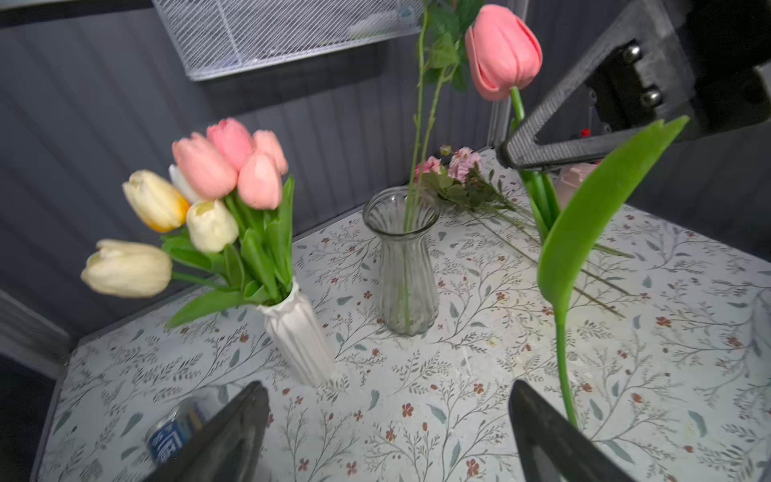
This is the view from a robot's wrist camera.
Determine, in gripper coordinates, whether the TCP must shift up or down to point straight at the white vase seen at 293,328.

down

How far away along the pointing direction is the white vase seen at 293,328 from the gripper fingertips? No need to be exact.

17 cm

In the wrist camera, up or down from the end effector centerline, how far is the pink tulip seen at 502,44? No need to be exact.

11 cm up

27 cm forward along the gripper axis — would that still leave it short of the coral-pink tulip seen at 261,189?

no

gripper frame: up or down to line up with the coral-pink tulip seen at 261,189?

up

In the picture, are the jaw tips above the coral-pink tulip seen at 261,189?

no

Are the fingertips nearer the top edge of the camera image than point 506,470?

yes

